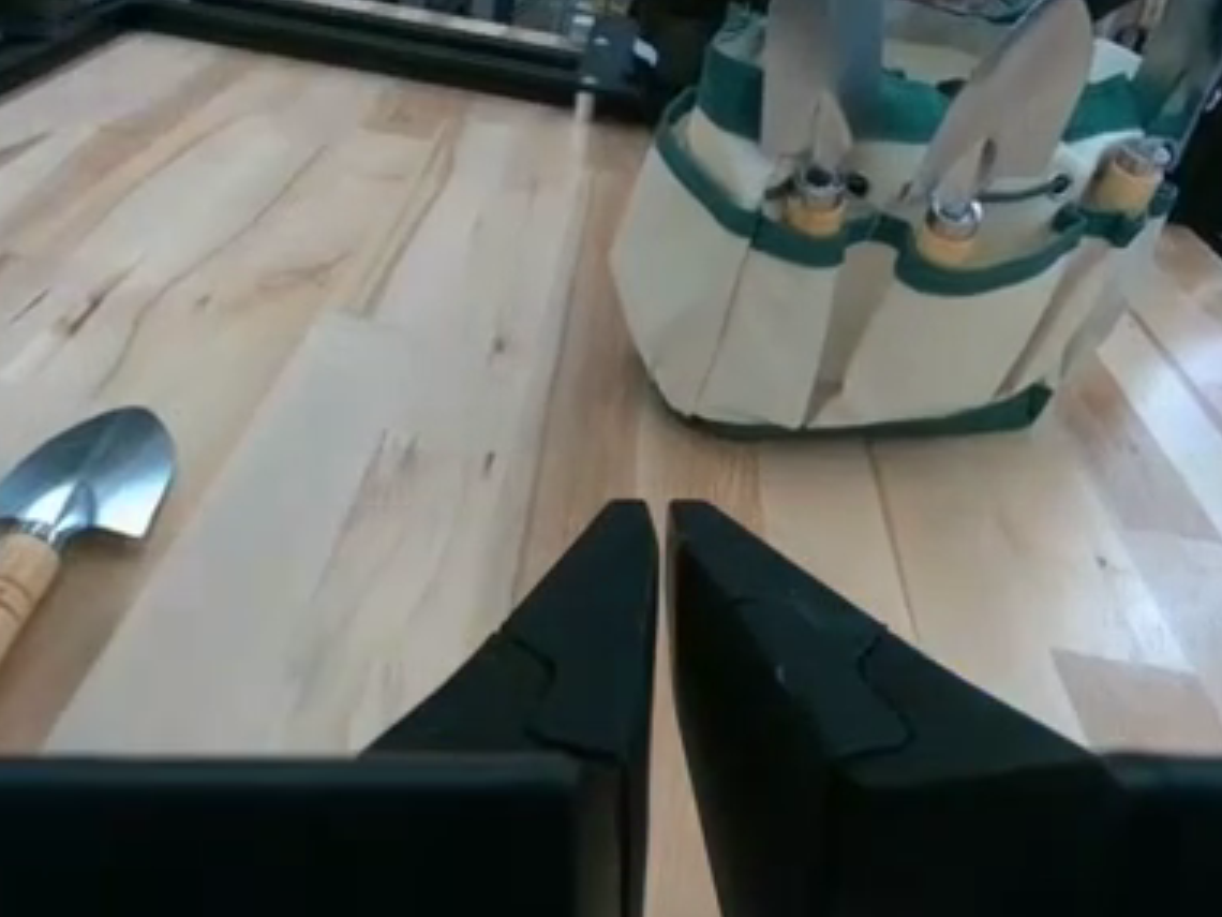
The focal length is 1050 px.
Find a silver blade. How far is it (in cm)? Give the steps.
Pixel: (88, 481)
Opposite edges: (6, 478), (170, 471)
Span in pixels = sqrt((170 - 6)**2 + (478 - 471)**2) = 164 px
Actual span ~ 4.8 cm
Depth = focal length * actual span / span in pixels = 1050 * 4.8 / 164 = 30.7 cm
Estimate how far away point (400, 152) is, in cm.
62.2
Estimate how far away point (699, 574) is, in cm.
8.7
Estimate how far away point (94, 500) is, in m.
0.315
